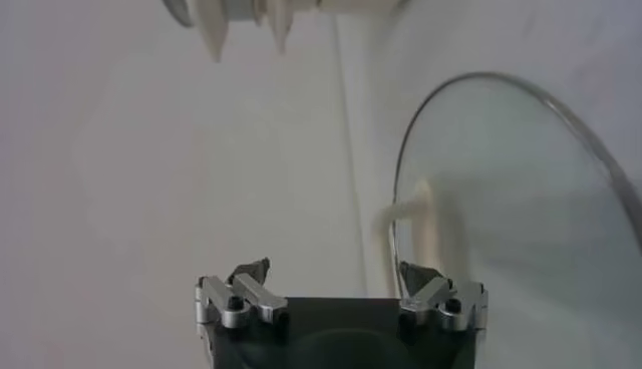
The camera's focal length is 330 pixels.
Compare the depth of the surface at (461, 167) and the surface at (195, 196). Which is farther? surface at (195, 196)
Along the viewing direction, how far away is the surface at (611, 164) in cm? 14.3
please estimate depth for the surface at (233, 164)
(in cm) 58.7
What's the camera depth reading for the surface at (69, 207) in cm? 55.4
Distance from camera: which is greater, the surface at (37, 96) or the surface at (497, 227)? surface at (37, 96)
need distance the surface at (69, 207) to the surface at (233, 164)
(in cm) 28.2
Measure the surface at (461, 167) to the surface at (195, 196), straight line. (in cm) 46.3
